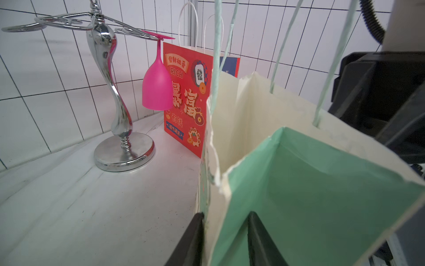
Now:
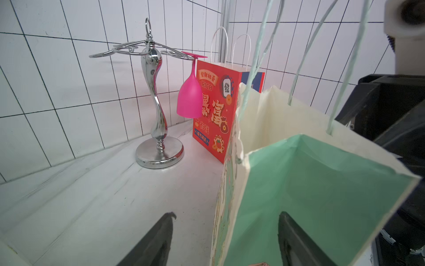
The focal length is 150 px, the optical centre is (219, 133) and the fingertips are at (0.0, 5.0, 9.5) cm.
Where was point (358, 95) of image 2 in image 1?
[354, 77]
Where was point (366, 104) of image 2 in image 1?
[361, 86]
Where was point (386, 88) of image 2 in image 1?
[380, 67]
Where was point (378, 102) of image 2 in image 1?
[370, 85]
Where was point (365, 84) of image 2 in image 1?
[359, 63]
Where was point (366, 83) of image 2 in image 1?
[357, 62]
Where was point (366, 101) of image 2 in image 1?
[363, 83]
